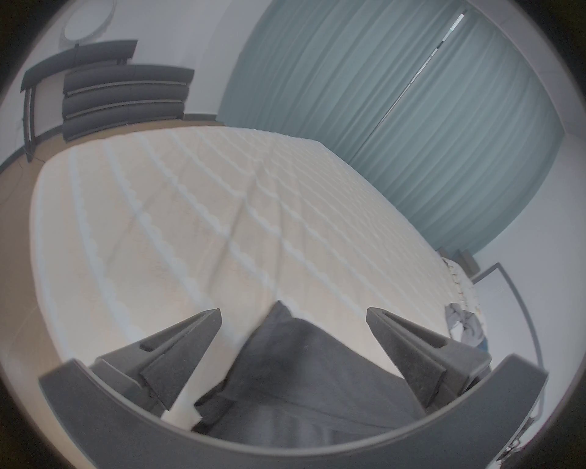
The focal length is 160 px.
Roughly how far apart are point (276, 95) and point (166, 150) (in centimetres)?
169.0

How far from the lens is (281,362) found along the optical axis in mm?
129

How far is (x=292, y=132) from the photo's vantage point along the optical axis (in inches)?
57.78

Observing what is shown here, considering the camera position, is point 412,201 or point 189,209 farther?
point 412,201

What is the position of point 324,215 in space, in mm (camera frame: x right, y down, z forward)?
(78, -46, 380)

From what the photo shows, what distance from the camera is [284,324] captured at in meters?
0.16

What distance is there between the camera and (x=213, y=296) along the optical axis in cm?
15.2

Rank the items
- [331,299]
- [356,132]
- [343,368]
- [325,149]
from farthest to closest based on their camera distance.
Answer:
1. [356,132]
2. [325,149]
3. [331,299]
4. [343,368]

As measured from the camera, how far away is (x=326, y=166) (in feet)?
2.33

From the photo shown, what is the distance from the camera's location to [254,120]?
5.223 feet

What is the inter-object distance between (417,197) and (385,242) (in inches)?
45.16

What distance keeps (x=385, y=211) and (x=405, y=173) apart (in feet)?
2.50

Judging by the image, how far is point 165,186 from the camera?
202 millimetres

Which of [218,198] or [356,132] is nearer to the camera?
[218,198]

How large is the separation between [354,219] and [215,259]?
1.339ft

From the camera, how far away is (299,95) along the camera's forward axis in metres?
1.24

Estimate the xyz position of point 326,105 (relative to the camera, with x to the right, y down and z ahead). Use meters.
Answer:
(0.315, -1.191, 1.192)

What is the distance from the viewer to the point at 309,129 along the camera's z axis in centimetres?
137.4

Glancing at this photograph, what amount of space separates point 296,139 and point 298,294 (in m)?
0.84

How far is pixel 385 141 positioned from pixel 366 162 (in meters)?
0.25

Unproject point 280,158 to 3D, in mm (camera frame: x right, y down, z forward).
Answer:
(-40, -248, 486)

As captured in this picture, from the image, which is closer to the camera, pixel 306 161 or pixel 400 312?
pixel 400 312

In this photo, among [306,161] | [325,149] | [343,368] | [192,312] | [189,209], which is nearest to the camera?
[192,312]
